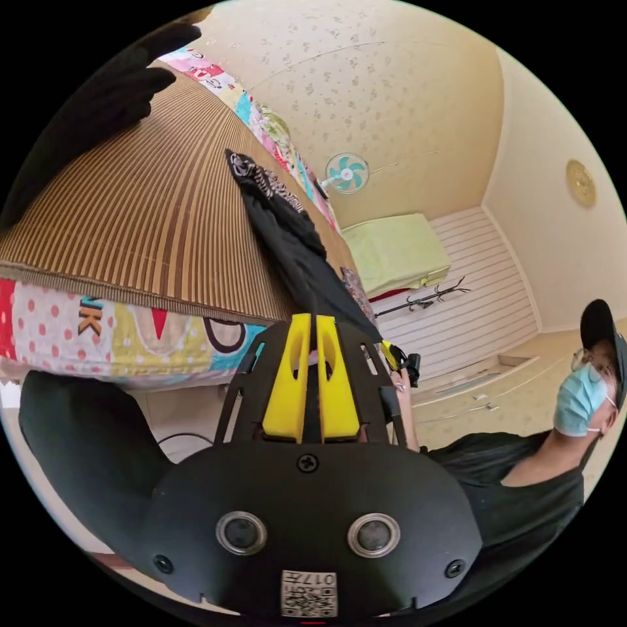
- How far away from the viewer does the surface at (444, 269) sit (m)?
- 1.98 meters.
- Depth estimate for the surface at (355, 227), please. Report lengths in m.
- 2.34 meters.
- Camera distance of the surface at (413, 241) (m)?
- 2.09 meters.
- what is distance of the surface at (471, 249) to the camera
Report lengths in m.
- 1.98 meters.
